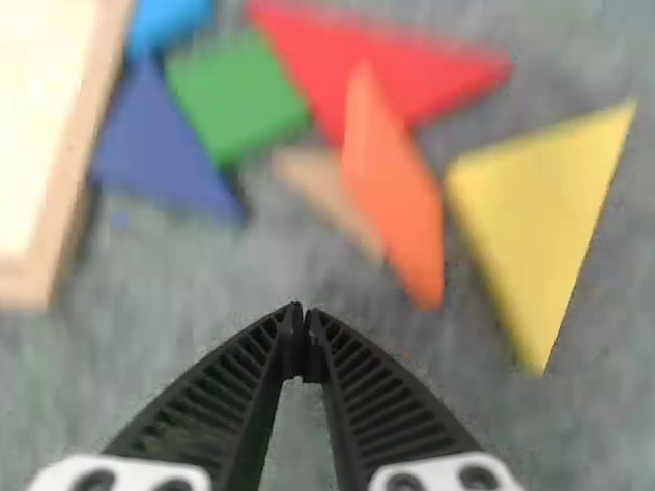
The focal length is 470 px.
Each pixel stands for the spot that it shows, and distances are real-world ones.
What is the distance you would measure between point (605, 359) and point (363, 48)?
115 mm

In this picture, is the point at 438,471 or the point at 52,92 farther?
the point at 52,92

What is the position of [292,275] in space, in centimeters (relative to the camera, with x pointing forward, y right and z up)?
(13.5, -1.0, -0.8)

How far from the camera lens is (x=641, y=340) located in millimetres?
140

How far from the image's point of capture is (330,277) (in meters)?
0.135

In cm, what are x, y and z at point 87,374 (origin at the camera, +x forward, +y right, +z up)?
(13.0, -6.6, -3.5)

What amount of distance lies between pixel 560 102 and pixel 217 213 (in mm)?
107

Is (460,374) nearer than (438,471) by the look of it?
No

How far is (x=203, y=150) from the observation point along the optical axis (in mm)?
131

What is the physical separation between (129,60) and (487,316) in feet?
0.428

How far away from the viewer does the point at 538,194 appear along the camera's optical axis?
128 mm

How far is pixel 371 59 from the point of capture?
5.30 inches

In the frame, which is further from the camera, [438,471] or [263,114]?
[263,114]

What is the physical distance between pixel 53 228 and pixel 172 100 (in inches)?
1.85

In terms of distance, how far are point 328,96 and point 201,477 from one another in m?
0.101

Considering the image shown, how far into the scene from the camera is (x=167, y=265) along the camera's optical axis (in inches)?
5.23

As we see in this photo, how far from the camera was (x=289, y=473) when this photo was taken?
0.430 feet

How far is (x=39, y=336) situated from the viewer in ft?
0.425

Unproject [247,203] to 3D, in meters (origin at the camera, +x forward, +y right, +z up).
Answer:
(0.136, -0.023, 0.012)

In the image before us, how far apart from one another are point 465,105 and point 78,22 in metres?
0.112

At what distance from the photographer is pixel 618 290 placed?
0.462ft
